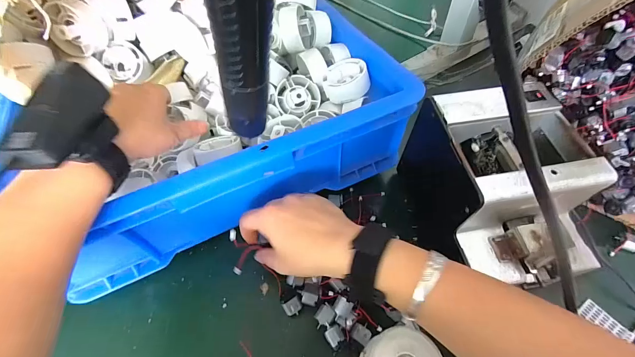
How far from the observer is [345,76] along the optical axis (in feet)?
1.153

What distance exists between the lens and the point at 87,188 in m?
0.204

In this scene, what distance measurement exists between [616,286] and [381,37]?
2.333ft

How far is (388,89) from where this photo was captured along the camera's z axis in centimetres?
32.3

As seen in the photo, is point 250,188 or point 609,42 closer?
point 250,188

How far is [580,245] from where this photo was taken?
0.282 m

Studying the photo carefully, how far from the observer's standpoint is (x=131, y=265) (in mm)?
310

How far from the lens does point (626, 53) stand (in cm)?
36.2

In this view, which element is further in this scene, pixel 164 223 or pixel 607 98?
pixel 607 98

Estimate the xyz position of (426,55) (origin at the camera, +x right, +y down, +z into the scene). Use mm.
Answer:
(197, -222, 531)

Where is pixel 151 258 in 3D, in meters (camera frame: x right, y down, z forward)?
(-0.179, 0.086, 0.317)

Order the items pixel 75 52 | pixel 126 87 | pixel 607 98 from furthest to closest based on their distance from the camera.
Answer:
pixel 607 98, pixel 75 52, pixel 126 87

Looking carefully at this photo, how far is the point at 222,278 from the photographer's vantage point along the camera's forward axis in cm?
34.0

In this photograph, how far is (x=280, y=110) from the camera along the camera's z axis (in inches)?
14.08

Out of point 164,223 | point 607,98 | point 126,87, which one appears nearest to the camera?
point 126,87

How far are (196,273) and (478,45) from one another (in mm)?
613

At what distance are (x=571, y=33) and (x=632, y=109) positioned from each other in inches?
8.62

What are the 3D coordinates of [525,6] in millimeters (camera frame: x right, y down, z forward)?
(423, -351, 599)

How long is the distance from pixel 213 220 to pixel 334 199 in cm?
14.9

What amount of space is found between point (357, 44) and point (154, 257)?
34.4 centimetres

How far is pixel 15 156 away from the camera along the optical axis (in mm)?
158

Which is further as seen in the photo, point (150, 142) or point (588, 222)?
point (588, 222)

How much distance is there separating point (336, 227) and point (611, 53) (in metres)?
0.434
